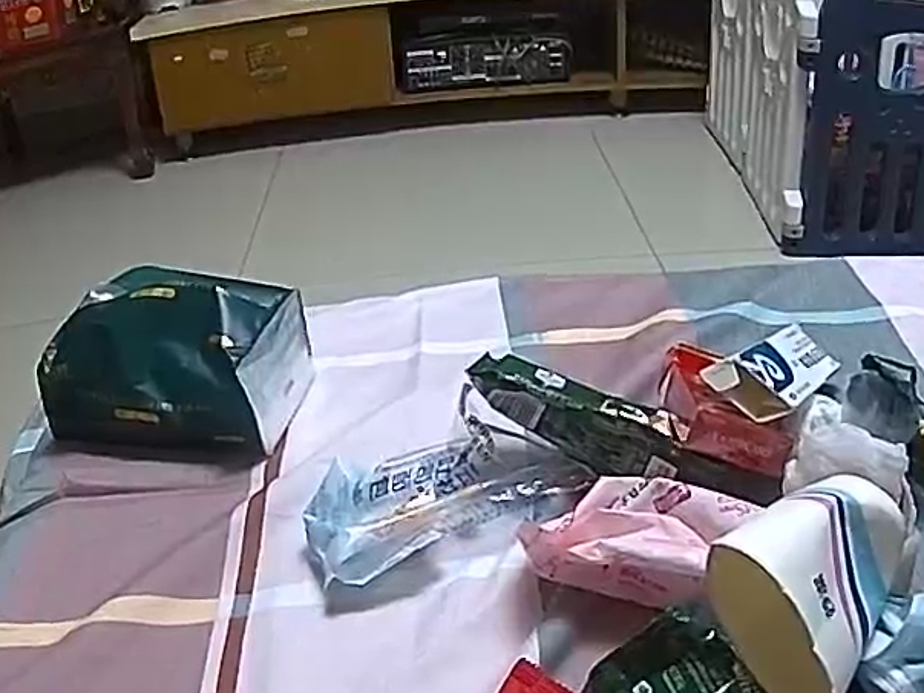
- Between the dark green bag @ [167, 359] and the white paper cup @ [806, 581], what's the distance? [meters]
= 0.378
- How wide is the dark green bag @ [167, 359] where the fingers would close on it? [meters]
= 0.107
- Which is nearer in depth, the dark green bag @ [167, 359] or the white paper cup @ [806, 581]?
= white paper cup
